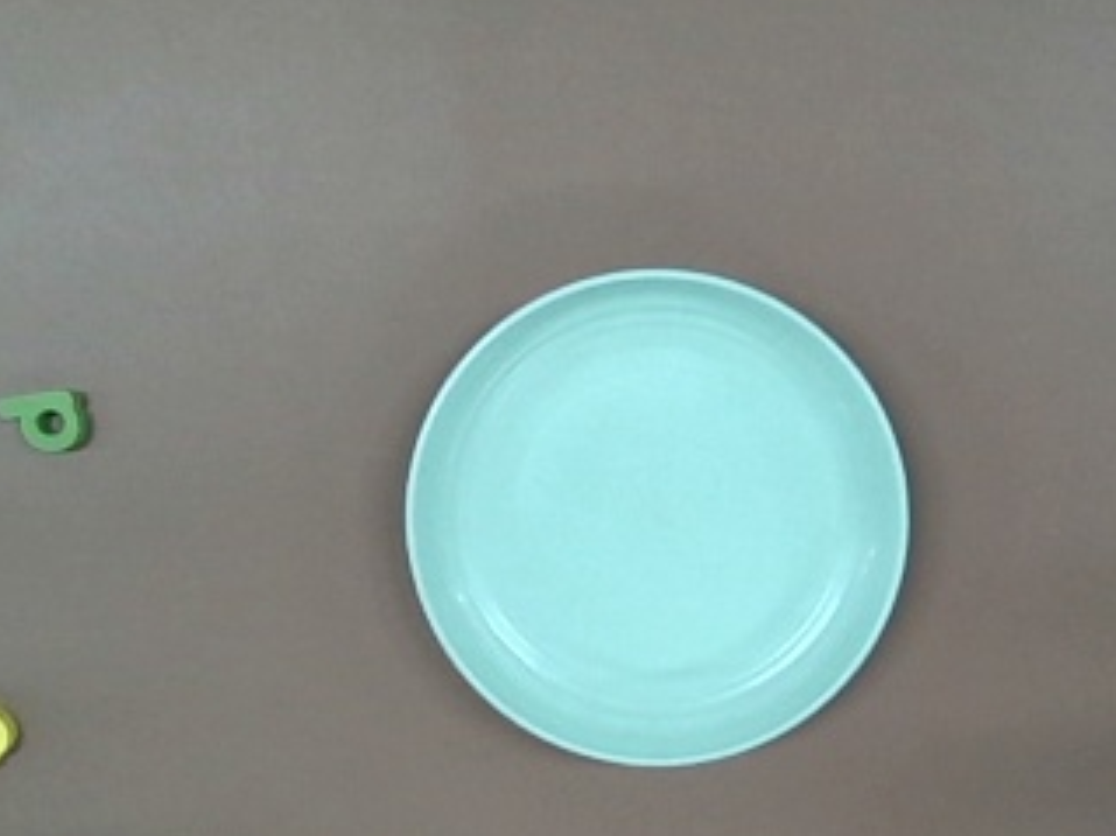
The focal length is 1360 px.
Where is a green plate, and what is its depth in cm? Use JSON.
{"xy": [655, 519], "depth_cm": 55.5}
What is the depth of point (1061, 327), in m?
0.543
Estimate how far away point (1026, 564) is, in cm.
56.1
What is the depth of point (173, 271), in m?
0.544
